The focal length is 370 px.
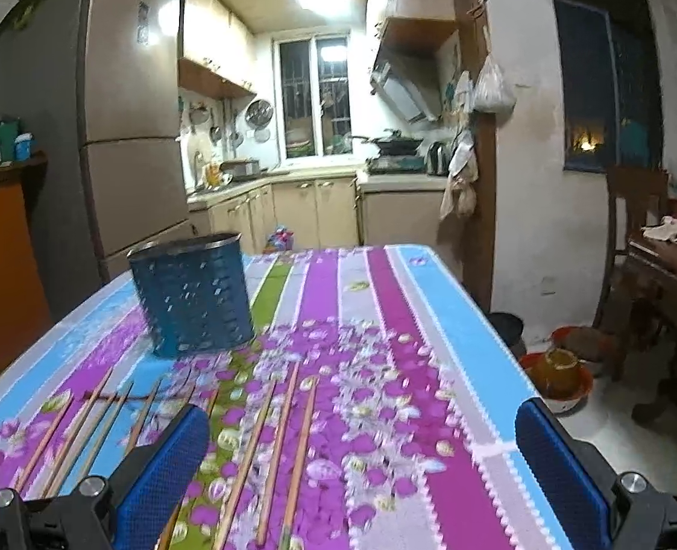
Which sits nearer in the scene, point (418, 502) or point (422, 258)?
point (418, 502)

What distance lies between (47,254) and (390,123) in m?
3.20

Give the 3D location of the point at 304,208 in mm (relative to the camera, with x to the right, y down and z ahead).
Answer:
(-313, -607, 3317)

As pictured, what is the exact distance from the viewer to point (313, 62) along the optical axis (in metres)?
3.39

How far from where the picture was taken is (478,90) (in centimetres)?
132.8

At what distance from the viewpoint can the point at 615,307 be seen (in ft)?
4.91

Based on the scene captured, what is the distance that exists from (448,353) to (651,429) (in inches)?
51.78

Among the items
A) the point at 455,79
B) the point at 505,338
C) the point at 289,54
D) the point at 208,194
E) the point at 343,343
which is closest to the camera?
the point at 343,343

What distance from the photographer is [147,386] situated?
388 mm

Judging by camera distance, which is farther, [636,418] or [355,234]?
[355,234]

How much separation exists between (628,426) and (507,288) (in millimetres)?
862

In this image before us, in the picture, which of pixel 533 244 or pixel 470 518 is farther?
pixel 533 244

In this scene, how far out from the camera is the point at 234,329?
1.492ft

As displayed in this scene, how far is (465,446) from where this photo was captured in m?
0.27

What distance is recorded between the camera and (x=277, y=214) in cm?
334.4

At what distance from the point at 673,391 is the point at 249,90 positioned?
12.299ft

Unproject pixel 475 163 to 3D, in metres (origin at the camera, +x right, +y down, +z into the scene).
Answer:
(0.604, -0.508, 1.523)

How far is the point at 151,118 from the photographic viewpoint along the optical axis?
1152 millimetres

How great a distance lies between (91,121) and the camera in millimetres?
844

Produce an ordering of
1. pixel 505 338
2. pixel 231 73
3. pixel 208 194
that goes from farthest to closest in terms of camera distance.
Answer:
pixel 231 73
pixel 208 194
pixel 505 338

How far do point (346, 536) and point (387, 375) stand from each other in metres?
0.20

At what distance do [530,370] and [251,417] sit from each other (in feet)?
4.47

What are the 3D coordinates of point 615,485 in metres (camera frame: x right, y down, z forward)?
(0.061, 0.046, 0.054)
